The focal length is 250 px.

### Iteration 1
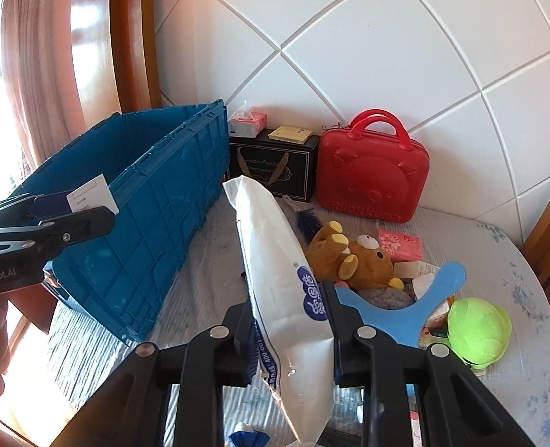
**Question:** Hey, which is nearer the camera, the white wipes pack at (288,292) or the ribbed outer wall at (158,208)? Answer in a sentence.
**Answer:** That would be the white wipes pack.

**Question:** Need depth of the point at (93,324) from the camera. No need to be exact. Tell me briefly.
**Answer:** Close to 17 inches.

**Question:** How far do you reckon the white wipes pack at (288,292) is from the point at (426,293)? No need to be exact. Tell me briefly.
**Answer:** About 14 inches, straight-line.


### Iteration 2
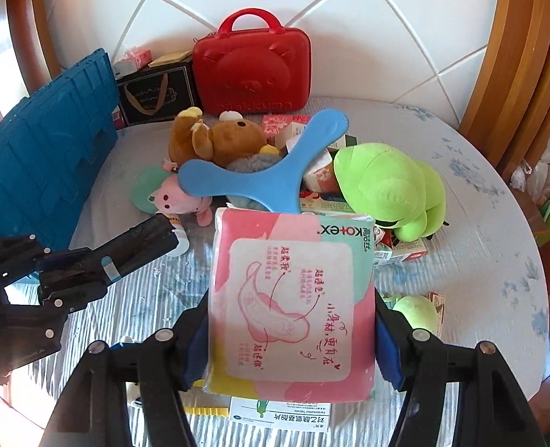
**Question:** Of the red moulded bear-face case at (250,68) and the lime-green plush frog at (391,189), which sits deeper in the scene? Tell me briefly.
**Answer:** Probably the red moulded bear-face case.


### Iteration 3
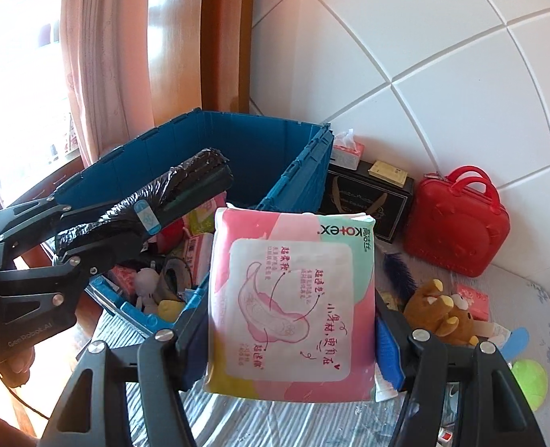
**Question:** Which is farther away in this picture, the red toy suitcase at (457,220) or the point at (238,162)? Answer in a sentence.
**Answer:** The point at (238,162), it's more distant.

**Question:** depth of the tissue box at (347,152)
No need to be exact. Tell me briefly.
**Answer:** Looks like 24 inches.

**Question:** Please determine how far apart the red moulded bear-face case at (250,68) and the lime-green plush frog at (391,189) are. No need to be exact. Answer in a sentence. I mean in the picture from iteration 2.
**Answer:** That's roughly 18 inches.

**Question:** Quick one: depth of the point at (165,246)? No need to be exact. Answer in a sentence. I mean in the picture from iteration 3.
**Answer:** It's about 20 inches away.

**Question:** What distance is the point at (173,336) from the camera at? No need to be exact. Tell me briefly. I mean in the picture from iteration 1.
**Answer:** About 17 inches from the camera.

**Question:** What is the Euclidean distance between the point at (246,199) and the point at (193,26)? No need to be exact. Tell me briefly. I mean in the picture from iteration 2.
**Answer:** About 23 inches apart.

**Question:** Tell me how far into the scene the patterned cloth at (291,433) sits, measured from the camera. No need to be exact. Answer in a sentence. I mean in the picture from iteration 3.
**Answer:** Its depth is about 12 inches.

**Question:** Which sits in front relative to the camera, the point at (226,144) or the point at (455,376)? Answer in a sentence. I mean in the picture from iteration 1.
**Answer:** The point at (455,376) is nearer the lens.

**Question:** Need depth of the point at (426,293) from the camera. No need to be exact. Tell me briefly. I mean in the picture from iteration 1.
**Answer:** 14 inches, roughly.

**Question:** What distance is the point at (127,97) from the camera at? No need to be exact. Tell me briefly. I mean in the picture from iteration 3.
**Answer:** Roughly 45 inches.

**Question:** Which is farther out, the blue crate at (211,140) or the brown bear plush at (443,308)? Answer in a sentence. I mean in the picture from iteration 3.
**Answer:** That would be the blue crate.

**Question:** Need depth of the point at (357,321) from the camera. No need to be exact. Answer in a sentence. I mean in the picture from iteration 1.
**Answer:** The camera is 3 inches from the point at (357,321).

